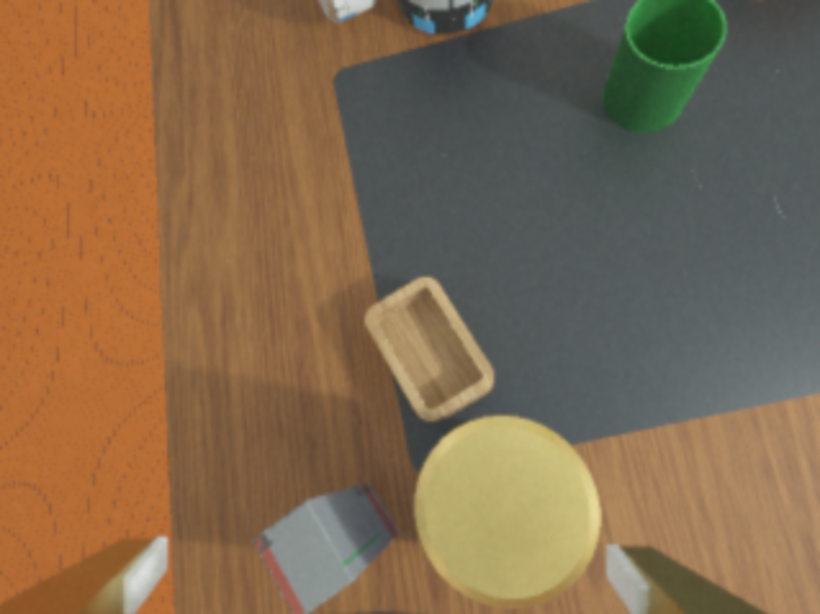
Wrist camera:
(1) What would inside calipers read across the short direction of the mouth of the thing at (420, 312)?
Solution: Approximately 3.6 centimetres
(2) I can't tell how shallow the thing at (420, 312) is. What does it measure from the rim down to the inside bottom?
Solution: Approximately 1.7 centimetres
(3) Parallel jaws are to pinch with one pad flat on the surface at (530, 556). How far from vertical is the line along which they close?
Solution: Approximately 0°
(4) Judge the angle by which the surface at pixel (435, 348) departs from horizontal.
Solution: Approximately 0°
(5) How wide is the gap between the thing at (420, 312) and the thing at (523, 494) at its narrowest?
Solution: Approximately 1.4 centimetres
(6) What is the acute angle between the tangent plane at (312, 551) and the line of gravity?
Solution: Approximately 90°
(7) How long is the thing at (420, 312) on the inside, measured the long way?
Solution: Approximately 6.2 centimetres
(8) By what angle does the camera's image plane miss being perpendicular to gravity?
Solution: Approximately 15°
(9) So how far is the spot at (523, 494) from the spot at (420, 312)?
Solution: Approximately 15.7 centimetres
